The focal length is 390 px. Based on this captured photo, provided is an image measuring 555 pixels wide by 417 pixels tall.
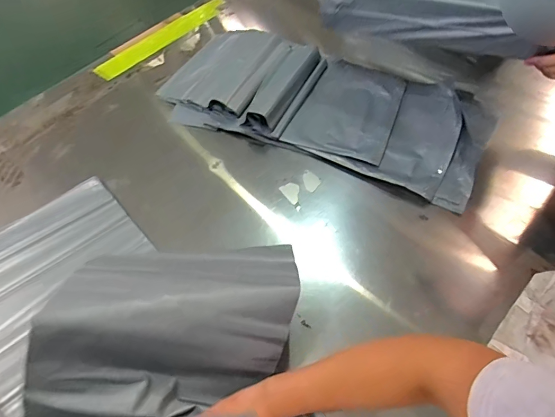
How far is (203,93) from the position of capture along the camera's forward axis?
3.384ft

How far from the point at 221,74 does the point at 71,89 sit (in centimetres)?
40.7

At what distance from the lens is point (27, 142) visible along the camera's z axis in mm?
948

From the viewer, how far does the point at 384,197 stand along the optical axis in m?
0.899

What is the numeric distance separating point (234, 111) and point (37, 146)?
1.576 feet

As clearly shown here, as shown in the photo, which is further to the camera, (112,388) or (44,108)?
(44,108)

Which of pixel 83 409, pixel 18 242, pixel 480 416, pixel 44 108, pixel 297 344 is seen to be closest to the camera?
pixel 480 416

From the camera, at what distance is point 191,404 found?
0.559 m

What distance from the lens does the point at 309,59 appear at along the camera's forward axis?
41.69 inches

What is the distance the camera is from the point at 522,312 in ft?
2.352

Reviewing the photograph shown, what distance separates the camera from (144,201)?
2.806ft

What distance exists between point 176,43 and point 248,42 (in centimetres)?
22.6

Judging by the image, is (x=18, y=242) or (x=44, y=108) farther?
(x=44, y=108)

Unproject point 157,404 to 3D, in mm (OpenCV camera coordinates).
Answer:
(-169, 275, 547)

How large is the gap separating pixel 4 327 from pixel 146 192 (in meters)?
0.361

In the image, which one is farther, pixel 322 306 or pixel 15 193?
pixel 15 193

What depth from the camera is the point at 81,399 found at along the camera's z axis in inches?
20.16

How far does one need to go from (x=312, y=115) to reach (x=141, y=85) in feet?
1.567

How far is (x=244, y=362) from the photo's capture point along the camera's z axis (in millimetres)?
552

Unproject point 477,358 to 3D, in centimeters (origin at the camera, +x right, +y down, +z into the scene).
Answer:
(19.1, 14.4, 37.2)

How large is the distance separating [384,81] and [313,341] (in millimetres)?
730

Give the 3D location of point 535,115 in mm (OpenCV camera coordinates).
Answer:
(1327, -479, 2000)

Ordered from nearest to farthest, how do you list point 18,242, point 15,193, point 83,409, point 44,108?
1. point 83,409
2. point 18,242
3. point 15,193
4. point 44,108
